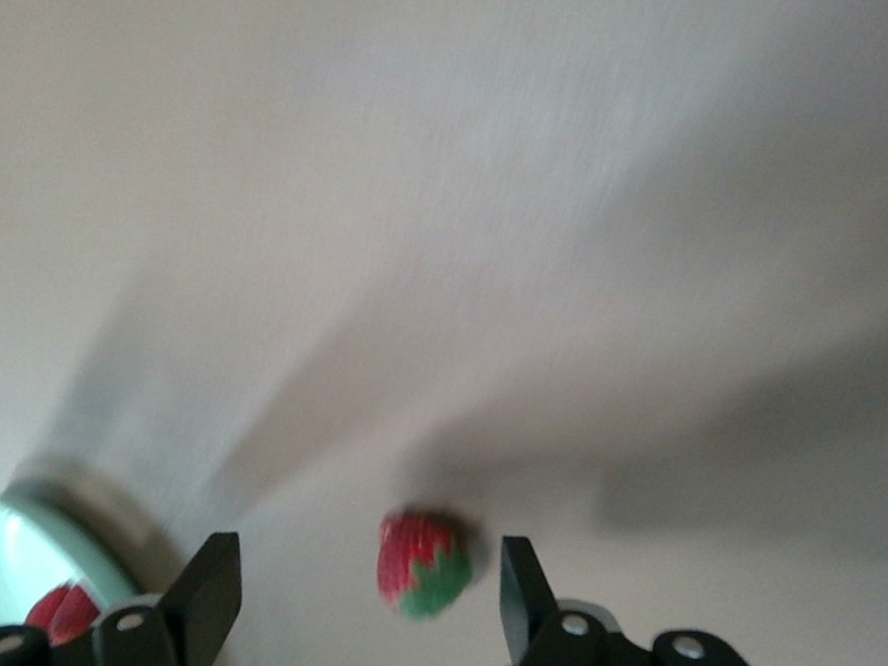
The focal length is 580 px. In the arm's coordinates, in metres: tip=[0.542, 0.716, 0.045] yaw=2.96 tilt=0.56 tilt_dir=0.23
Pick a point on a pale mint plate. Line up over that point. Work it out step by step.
Pale mint plate: at (9, 548)
Where the gripper would land: (449, 476)
Offset right in the image ≈ -0.302 m
Offset up in the image ≈ -0.131 m
Image right, in the arm's axes = (cos(yaw), sin(yaw)) = (cos(2.96), sin(2.96)) = (-0.984, 0.181)
Image up, in the arm's axes = (-sin(yaw), cos(yaw)) = (-0.181, -0.984)
Move = offset right × image right + offset up × image up = -0.302 × (-0.984, 0.181) + (-0.131) × (-0.181, -0.984) = (0.321, 0.074) m
New position = tip + move = (0.542, 0.716) + (0.321, 0.074) = (0.863, 0.790) m
Length of the move = √(0.321² + 0.074²) = 0.329 m
Lined up before the move (within 0.02 m)? 0.329 ≥ 0.02, so no
